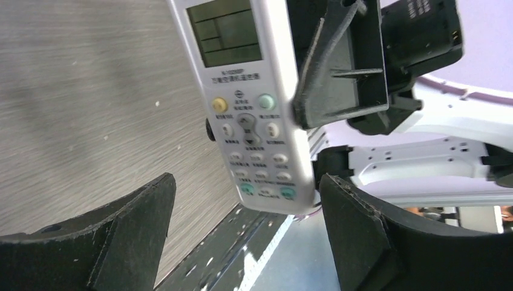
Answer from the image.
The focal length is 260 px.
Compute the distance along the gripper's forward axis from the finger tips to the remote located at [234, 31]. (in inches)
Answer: 0.9
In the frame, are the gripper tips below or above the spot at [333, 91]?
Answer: Below.
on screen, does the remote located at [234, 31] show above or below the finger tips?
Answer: Above.
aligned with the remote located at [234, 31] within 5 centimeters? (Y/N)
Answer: N.
